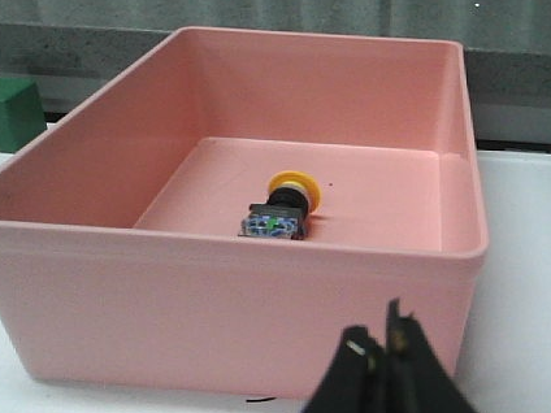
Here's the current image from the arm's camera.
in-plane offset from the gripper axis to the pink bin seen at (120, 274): Left: 115 mm, down: 60 mm
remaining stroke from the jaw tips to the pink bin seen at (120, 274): 154 mm
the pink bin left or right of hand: Left
